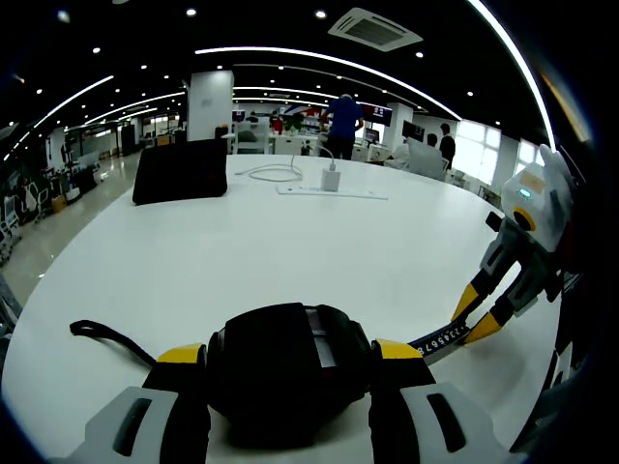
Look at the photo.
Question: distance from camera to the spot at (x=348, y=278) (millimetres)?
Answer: 232

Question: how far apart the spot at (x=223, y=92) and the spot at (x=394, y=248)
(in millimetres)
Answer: 5837

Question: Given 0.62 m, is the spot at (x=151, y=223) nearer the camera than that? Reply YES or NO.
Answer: YES

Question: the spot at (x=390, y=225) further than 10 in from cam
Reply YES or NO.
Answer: YES

